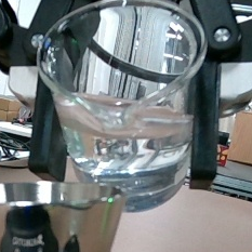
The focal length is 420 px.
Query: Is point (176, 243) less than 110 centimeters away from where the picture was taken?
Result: yes
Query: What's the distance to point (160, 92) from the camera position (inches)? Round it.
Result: I'd say 5 inches.
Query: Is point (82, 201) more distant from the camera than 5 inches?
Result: no
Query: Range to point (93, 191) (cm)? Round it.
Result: About 12 centimeters from the camera.
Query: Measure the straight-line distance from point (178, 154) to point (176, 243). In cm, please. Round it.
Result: Estimated: 48 centimeters.
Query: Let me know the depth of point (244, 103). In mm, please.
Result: 166 millimeters, roughly.
